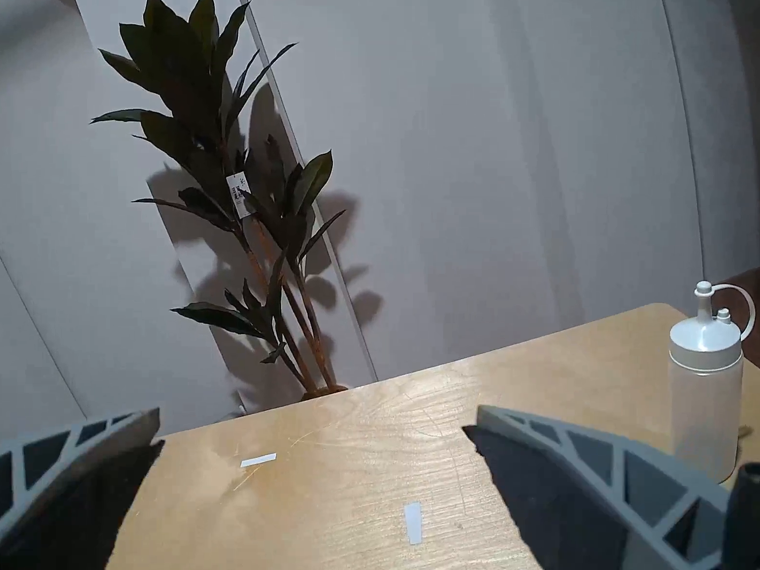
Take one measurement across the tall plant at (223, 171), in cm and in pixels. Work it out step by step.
Physical size ≈ 113.1 cm
Opposite edges: (167, 6), (292, 373)
Size in pixels = sqrt((292 - 167)^2 + (373 - 6)^2) = 388 px
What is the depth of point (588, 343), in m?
0.535
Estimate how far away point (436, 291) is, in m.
1.847
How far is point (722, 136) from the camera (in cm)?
161.8
